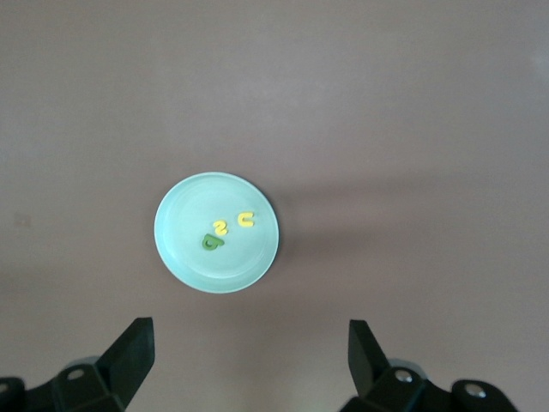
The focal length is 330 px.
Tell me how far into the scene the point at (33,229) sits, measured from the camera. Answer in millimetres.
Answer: 565 mm
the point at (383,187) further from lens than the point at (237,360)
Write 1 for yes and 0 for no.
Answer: 0
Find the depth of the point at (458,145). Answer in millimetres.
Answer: 500 mm
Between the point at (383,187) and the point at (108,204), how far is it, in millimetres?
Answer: 449 mm
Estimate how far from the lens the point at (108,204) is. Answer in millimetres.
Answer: 549 mm
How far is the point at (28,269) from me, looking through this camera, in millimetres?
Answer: 582 mm
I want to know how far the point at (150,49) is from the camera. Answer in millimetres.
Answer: 492 mm
